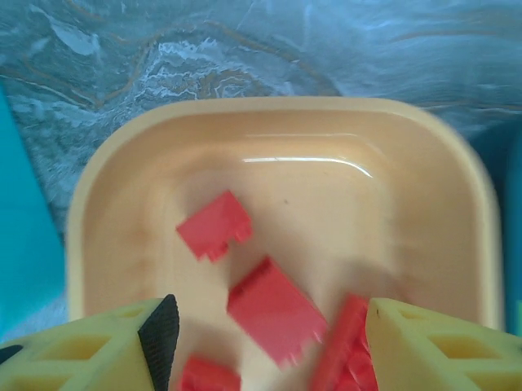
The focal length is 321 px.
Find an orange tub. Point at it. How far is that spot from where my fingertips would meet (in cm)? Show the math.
Where the fingertips would meet: pixel (269, 316), depth ≈ 9.3 cm
Orange tub: pixel (285, 122), depth ≈ 14.2 cm
Forward = object depth - fingertip depth = 14.2 - 9.3 = 4.9 cm
Right of the fingertips ≈ 0.8 cm
Down from the fingertips ≈ -6.8 cm
Total distance = √(forward² + right² + down²) = √(4.9² + 0.8² + (-6.8)²) = 8.4 cm
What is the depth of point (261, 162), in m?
0.178
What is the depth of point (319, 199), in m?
0.181
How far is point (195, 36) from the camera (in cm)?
18.3
